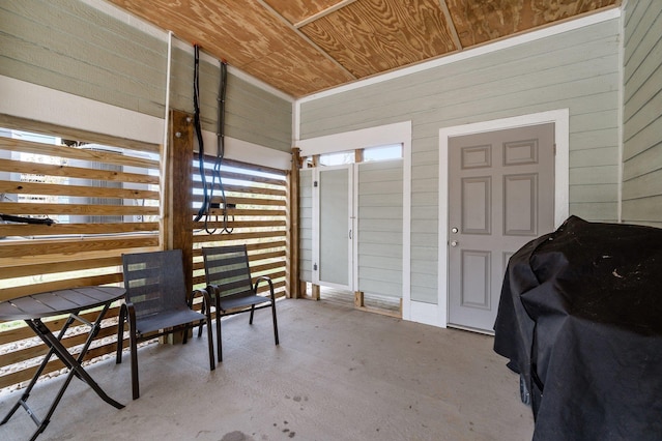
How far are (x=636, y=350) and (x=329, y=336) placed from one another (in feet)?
8.50

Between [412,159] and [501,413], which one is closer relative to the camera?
[501,413]

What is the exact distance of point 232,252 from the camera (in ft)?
10.5

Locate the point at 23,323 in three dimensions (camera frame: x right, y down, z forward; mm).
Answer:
(-2271, 761, 2178)

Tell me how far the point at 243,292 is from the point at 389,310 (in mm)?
1887

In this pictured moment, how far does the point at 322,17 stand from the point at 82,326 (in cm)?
347

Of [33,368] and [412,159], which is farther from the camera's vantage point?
[412,159]

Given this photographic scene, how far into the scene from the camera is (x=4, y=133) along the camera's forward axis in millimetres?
2046

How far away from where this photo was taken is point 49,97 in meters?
2.19

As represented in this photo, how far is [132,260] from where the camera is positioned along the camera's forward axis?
8.06 ft

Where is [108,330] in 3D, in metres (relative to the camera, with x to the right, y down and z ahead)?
(-1.89, 0.94, 2.51)

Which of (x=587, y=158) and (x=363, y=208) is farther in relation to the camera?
(x=363, y=208)

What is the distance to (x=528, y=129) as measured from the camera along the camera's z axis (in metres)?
2.89

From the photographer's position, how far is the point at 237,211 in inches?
144

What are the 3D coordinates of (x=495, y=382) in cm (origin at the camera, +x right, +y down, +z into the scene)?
(126, 124, 224)

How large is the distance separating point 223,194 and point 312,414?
2.45 metres

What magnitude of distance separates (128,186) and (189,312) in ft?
4.16

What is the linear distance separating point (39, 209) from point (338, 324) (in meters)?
2.84

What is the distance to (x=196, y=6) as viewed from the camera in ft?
8.19

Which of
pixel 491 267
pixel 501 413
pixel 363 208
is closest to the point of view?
pixel 501 413

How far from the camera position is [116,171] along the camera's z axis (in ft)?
8.38

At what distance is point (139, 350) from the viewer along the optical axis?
2.75m

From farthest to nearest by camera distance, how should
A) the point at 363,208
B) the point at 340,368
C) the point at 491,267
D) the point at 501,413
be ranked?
the point at 363,208 → the point at 491,267 → the point at 340,368 → the point at 501,413
